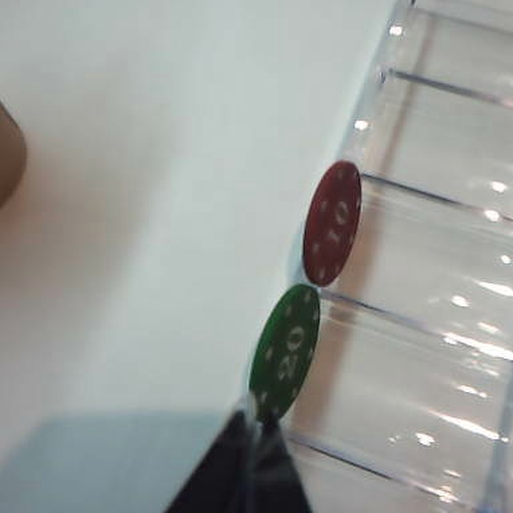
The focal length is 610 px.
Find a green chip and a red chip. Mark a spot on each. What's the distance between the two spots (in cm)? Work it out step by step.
Green chip: pixel (289, 337), depth ≈ 16.3 cm
Red chip: pixel (333, 211), depth ≈ 17.4 cm
Offset in the image plane ≈ 3.6 cm
Depth offset = 17.4 − 16.3 = 1.1 cm
Total distance = √(offset in the image plane² + depth offset²) = √(3.6² + 1.1²) = 3.8 cm
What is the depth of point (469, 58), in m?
0.225
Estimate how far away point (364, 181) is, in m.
0.208
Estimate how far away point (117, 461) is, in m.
0.180
